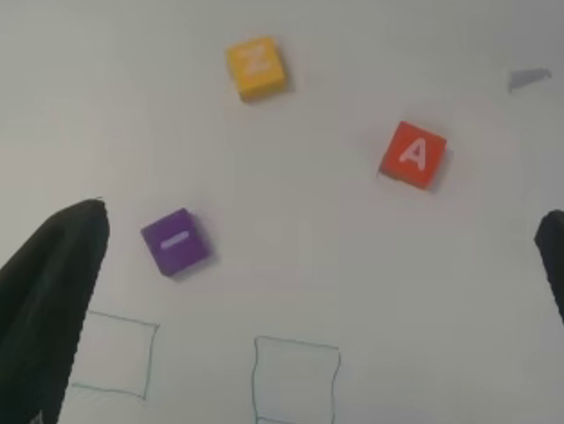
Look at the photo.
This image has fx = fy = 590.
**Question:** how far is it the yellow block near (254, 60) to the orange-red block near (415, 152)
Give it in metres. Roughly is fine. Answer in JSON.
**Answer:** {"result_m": 0.11}

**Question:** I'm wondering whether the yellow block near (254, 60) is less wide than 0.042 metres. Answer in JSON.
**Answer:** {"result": true}

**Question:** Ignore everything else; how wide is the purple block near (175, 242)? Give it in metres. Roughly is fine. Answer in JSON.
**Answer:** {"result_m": 0.03}

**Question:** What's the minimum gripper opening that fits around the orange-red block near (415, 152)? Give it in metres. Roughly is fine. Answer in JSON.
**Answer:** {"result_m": 0.03}

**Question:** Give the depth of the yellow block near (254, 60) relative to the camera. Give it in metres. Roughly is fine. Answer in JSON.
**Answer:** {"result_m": 0.35}

